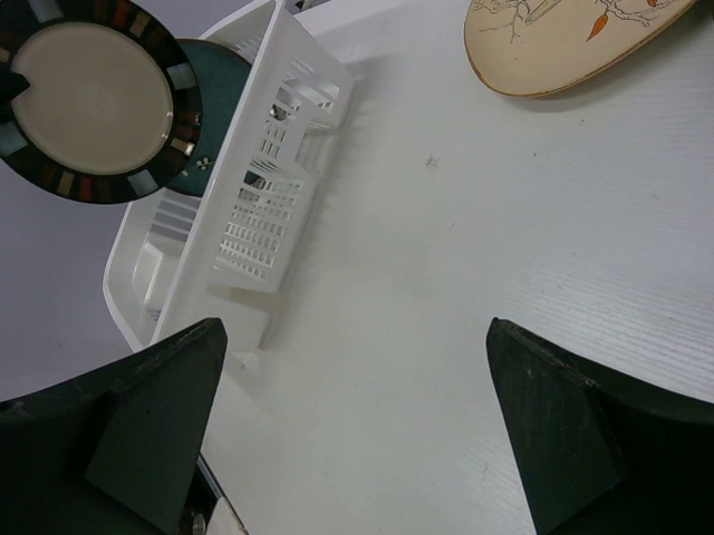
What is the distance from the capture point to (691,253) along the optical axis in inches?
9.97

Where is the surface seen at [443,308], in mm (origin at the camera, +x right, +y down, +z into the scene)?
(76, 36, 370)

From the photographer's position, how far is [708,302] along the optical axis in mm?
241

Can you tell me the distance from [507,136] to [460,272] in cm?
12.3

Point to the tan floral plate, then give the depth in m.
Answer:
(569, 39), 0.341 m

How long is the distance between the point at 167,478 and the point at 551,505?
0.09m

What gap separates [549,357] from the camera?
10.3 centimetres

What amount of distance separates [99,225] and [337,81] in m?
0.49

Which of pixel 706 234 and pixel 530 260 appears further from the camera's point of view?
pixel 530 260

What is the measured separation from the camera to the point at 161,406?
0.10 meters

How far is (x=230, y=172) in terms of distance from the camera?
1.478ft

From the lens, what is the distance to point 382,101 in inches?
20.32

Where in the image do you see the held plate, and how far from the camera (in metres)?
(95, 106), 0.479 metres

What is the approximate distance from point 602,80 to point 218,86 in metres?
0.47

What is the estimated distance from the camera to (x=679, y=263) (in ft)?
0.84

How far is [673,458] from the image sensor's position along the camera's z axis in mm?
61

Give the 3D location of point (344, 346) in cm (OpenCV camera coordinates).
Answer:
(-0.9, 8.1, 44.7)

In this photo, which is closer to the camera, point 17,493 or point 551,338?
point 17,493

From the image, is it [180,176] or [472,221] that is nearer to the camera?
[472,221]

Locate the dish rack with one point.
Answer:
(268, 190)
